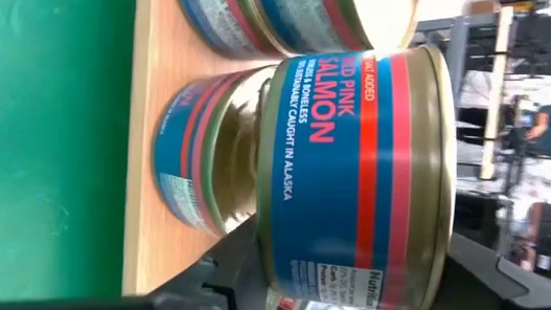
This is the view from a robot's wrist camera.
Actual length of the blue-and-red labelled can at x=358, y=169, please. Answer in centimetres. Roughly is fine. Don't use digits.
seven centimetres

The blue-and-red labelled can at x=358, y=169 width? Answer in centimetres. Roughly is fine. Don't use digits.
four centimetres

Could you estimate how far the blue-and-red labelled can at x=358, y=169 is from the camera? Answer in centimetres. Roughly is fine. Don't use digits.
seven centimetres

